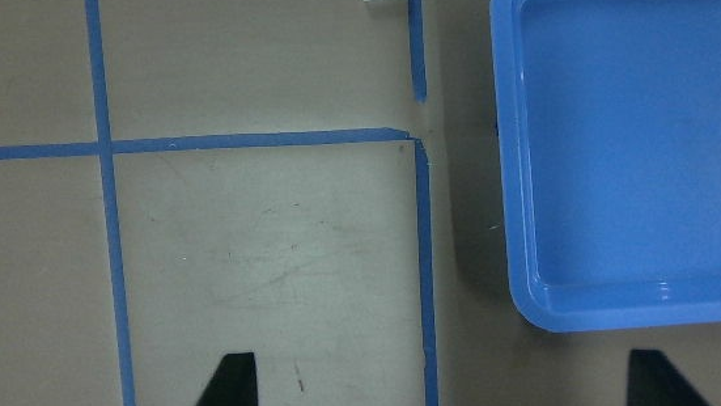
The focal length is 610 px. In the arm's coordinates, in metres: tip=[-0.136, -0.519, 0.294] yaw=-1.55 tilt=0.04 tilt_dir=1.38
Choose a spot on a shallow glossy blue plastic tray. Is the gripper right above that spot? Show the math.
Shallow glossy blue plastic tray: pixel (654, 62)
Where the gripper would land: (431, 177)
Gap right in the image: about 0.162 m
Gap up in the image: about 0.085 m
Image right, in the arm's axes = (cos(yaw), sin(yaw)) = (cos(-1.55), sin(-1.55)) = (0.021, -1.000)
Image up, in the arm's axes = (-sin(yaw), cos(yaw)) = (1.000, 0.021)
Move = gap right * image right + gap up * image up = 0.162 * (0.021, -1.000) + 0.085 * (1.000, 0.021) = (0.088, -0.160) m
New position = tip + move = (-0.136, -0.519) + (0.088, -0.160) = (-0.048, -0.679) m
Length of the move = sqrt(0.088^2 + (-0.160)^2) = 0.183 m
Lined up (within 0.02 m)? 0.183 >= 0.02, so no
